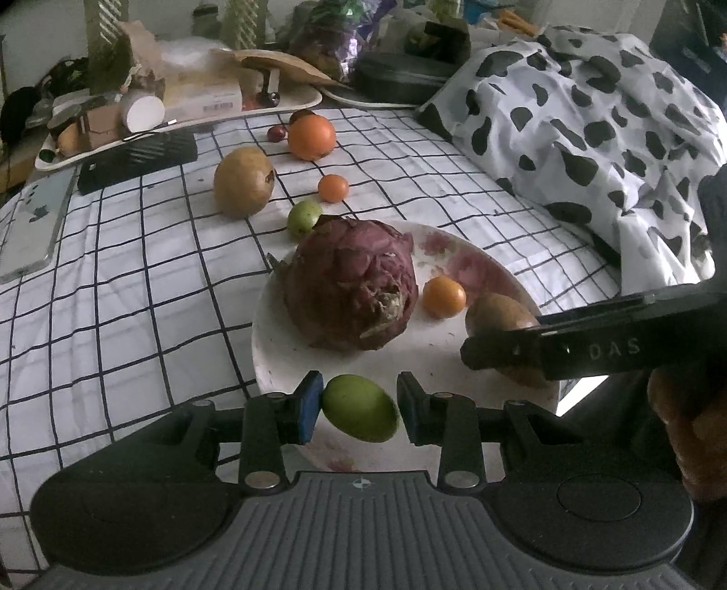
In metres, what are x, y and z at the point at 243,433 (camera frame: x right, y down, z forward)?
(-0.030, 0.034, 0.078)

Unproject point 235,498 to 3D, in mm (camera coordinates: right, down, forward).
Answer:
(-24, 38, 54)

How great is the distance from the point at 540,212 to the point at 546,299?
6.33 inches

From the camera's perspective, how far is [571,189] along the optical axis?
35.5 centimetres

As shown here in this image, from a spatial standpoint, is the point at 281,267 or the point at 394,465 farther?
the point at 281,267

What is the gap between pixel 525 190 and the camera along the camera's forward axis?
0.39 metres

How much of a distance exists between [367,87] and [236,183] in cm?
34.1

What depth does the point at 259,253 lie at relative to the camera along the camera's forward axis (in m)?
0.26

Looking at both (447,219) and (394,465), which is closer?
(394,465)

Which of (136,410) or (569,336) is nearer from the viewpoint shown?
(569,336)

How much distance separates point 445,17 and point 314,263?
0.73 metres

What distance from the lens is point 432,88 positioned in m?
0.45

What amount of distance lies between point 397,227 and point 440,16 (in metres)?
0.65

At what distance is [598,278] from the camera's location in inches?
13.07

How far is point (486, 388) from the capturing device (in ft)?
0.70

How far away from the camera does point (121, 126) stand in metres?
0.30

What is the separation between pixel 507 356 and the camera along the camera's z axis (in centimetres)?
13.3

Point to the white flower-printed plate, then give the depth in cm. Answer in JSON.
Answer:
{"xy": [459, 254], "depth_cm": 26.2}

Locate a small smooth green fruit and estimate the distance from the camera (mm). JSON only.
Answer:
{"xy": [360, 407], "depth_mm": 122}
